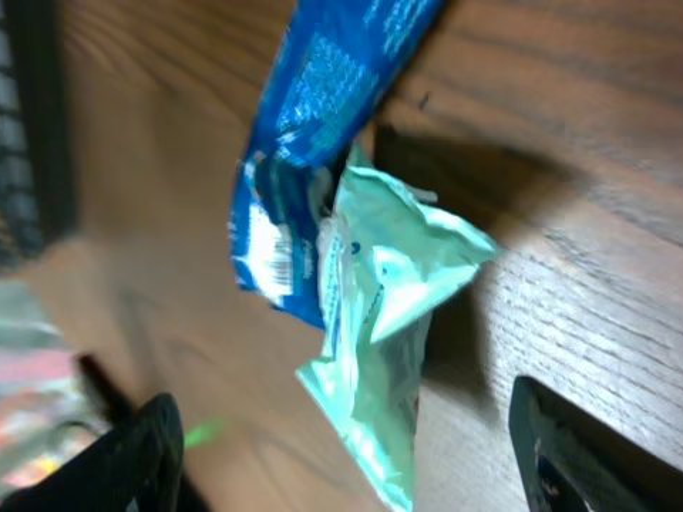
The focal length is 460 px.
What two moves in the plane perpendicular to the gripper's axis would put the TCP in line with the green packet located at 404,253? (Unit: mm) Count right and down as positive.
=> (22, -12)
What planar nudge makes the fingers point straight at the blue packet located at 352,37? (Unit: mm) Count right and down as positive.
=> (6, -73)
How far past the fingertips, in the pointing direction, is the green packet located at 404,253? (Unit: mm)
=> 58
Along the approach vector, what's the offset from the TCP to the blue packet located at 352,37? (Unit: mm)
=> 91
